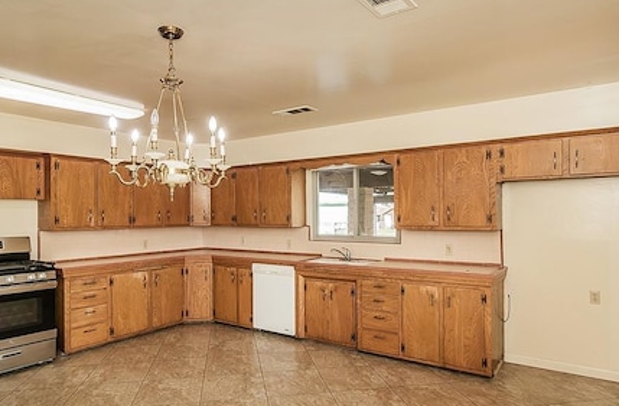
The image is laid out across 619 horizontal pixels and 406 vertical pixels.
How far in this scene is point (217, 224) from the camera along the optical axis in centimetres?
618

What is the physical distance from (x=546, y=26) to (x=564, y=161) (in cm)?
161

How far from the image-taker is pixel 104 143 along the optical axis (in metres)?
5.28

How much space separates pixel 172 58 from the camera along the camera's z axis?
2.89m

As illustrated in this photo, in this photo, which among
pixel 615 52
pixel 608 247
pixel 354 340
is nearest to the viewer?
pixel 615 52

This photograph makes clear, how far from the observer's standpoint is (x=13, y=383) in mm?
3601

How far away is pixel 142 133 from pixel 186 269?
78.5 inches

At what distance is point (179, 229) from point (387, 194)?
132 inches

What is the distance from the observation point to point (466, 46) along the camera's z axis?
2858 millimetres

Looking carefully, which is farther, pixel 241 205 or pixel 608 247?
pixel 241 205

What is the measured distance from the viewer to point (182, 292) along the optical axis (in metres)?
5.58

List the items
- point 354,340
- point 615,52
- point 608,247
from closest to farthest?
point 615,52
point 608,247
point 354,340

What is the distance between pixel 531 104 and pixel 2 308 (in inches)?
222

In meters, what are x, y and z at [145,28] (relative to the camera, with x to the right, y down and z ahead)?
(-1.00, -1.06, 2.46)

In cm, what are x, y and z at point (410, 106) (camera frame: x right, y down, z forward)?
(108, -103, 438)

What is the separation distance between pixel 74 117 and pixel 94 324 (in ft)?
7.93

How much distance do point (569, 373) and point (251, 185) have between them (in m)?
4.31

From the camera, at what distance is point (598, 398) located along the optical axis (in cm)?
330

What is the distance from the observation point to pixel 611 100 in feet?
12.1

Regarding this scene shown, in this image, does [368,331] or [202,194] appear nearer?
[368,331]

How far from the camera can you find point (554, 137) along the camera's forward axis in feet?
12.4

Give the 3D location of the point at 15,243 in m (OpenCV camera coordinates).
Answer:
(-3.38, 0.47, 4.49)

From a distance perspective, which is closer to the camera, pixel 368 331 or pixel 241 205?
pixel 368 331
